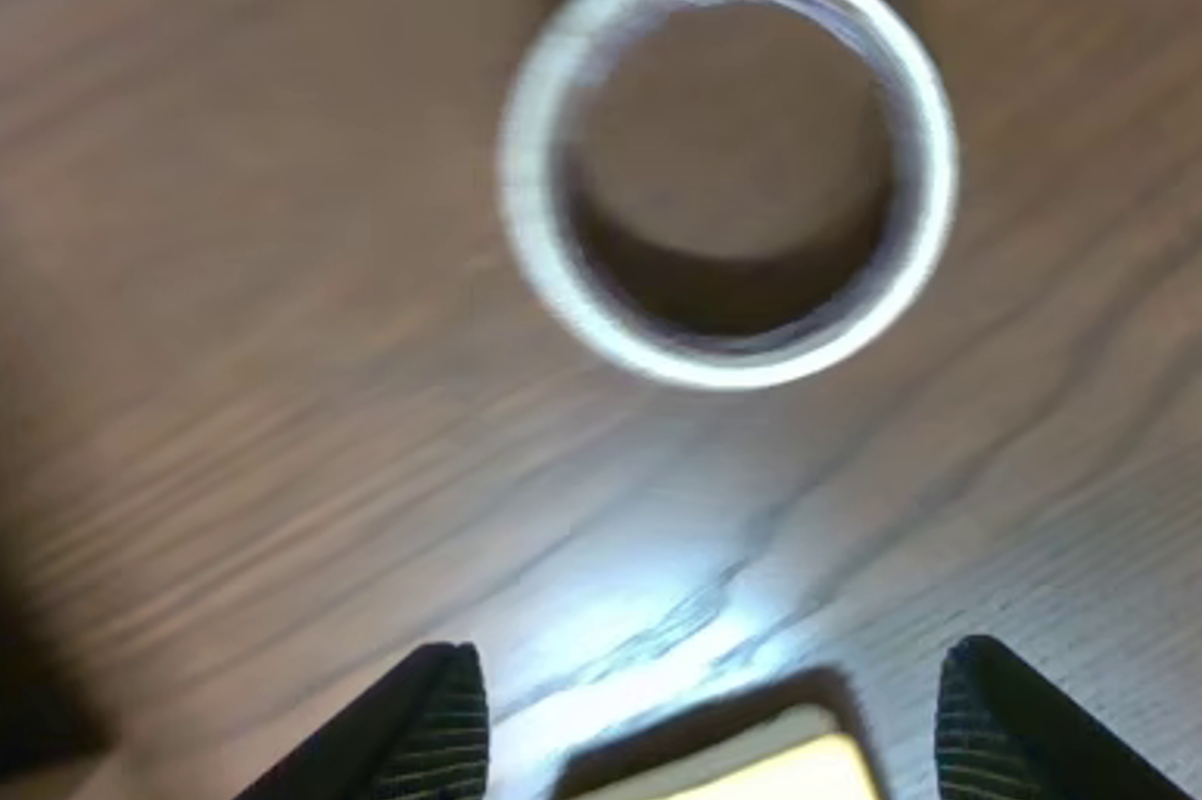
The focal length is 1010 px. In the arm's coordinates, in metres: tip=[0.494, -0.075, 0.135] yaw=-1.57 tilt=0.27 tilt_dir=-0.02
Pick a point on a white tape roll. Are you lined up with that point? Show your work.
White tape roll: pixel (530, 182)
Going straight down, the gripper lands at: (709, 390)
Offset right in the image ~ -0.039 m
Offset up in the image ~ 0.048 m
Image right, in the arm's axes = (cos(yaw), sin(yaw)) = (cos(-1.57), sin(-1.57)) = (0.001, -1.000)
Image up, in the arm's axes = (-sin(yaw), cos(yaw)) = (1.000, 0.001)
Move = offset right * image right + offset up * image up = -0.039 * (0.001, -1.000) + 0.048 * (1.000, 0.001) = (0.048, 0.039) m
Target = tip + move = (0.494, -0.075) + (0.048, 0.039) = (0.542, -0.036) m
Length of the move = sqrt(0.048**2 + 0.039**2) = 0.062 m
Lined up (within 0.02 m)? 0.062 >= 0.02, so no
